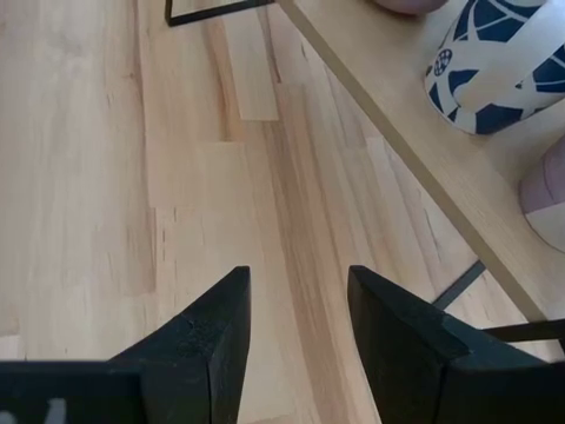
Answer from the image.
claw alignment to the mug at pixel x=525, y=51 (inches; positive means right and down)	[+4, -3]
the mug at pixel x=525, y=51 along-axis offset from fingertips (inches)	3
